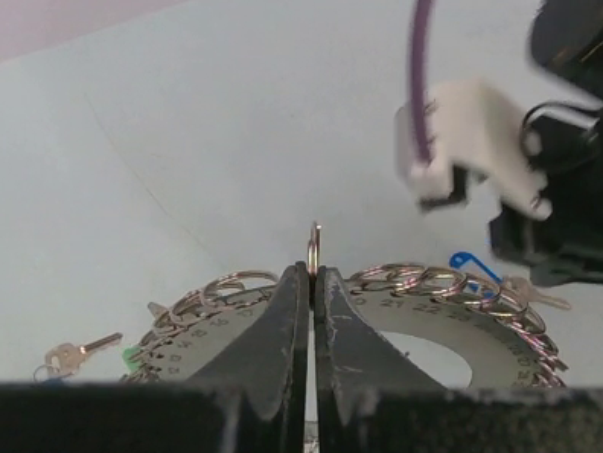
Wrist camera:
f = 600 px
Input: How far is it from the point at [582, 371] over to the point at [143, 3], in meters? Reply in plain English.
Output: The Euclidean distance from the point at [582, 371] to the point at [143, 3] measures 0.562 meters.
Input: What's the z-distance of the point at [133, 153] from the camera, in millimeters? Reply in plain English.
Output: The depth of the point at [133, 153] is 542 millimeters.
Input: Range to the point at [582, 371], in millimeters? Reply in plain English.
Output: From where the picture was taken, the point at [582, 371] is about 419 millimeters away.
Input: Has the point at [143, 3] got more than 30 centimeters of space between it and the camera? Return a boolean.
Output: True
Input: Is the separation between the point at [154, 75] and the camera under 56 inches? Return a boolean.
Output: True
